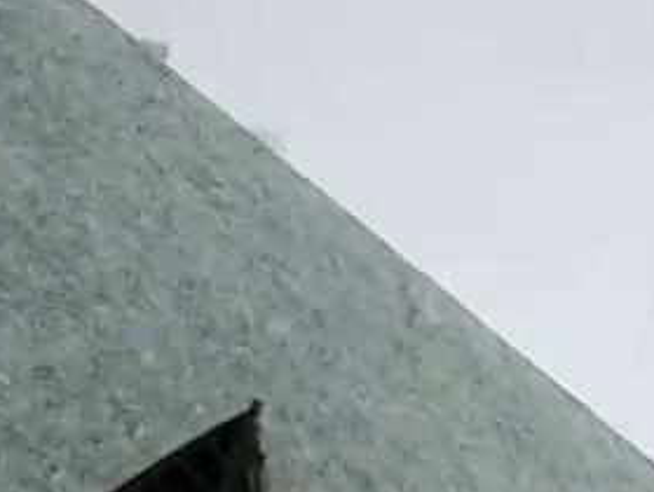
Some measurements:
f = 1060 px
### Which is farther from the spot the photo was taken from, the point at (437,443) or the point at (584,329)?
The point at (584,329)

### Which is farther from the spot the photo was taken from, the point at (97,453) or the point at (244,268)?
The point at (244,268)

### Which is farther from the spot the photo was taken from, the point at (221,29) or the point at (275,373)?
The point at (221,29)

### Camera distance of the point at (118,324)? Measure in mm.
320 mm

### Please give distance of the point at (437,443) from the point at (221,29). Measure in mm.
192 mm

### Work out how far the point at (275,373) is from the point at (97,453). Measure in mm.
92 mm

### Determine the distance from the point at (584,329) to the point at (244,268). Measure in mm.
195 mm

